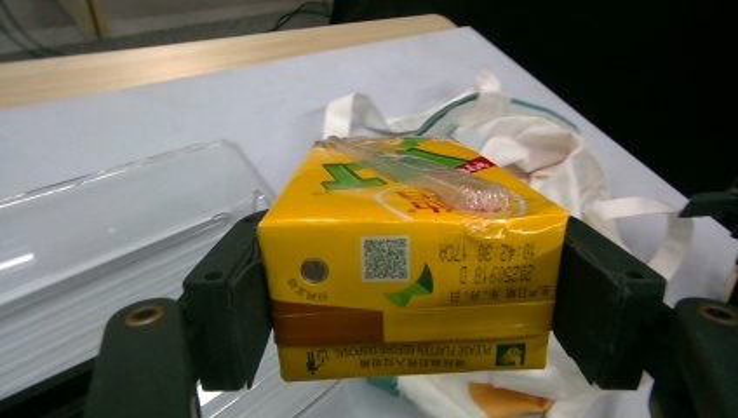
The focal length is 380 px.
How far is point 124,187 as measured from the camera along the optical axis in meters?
0.280

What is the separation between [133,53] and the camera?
395mm

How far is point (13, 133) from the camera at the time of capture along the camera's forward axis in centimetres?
27.9

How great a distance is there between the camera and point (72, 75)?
35.1 cm

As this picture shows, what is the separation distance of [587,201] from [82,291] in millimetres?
435

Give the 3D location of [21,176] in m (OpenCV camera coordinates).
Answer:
(-0.242, -0.023, 0.262)

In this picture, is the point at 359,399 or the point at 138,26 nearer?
the point at 359,399

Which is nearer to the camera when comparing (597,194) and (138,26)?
(597,194)

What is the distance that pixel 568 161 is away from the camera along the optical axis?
354 millimetres

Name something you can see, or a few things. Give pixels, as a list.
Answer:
- straw (427, 180)
- yellow drink carton (409, 270)

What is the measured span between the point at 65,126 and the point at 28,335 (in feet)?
0.552

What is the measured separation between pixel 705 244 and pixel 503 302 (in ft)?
1.786

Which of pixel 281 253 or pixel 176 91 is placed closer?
pixel 281 253

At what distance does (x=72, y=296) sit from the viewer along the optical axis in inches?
8.97

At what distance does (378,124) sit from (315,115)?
65mm

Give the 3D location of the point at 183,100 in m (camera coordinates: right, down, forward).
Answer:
(-0.172, -0.101, 0.349)

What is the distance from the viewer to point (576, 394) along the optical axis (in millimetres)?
255

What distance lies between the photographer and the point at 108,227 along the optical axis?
0.259m
